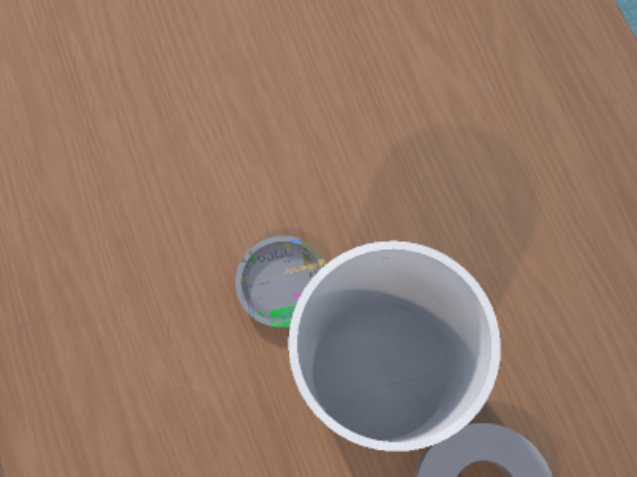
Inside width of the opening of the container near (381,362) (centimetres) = 7.4
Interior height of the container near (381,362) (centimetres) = 11.5
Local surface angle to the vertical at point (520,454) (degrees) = 90
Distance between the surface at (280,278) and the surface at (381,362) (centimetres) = 7.3
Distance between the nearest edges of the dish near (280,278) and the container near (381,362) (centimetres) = 0.7
